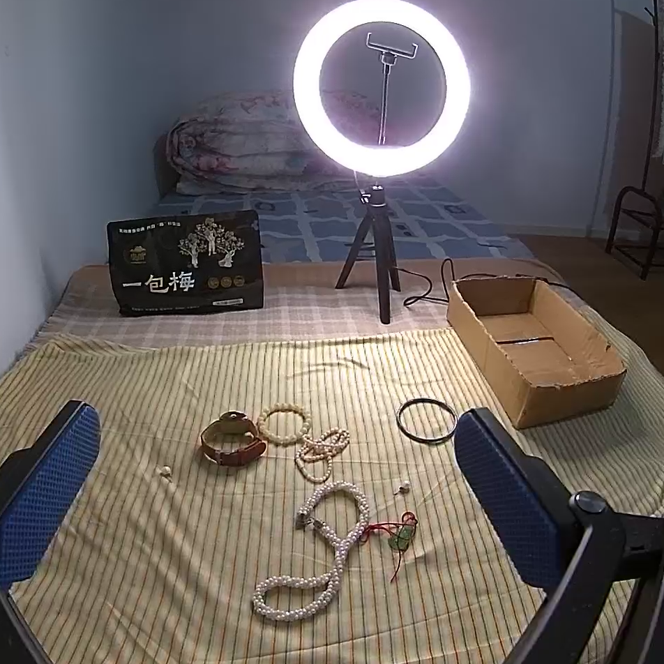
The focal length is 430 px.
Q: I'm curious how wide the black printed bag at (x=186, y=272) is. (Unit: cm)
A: Just about 15.1 centimeters.
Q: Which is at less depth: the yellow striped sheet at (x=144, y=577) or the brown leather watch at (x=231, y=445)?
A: The yellow striped sheet is nearer the lens.
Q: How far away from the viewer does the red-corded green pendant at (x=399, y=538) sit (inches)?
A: 12.2 inches or so.
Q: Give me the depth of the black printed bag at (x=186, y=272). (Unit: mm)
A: It's 645 millimeters away.
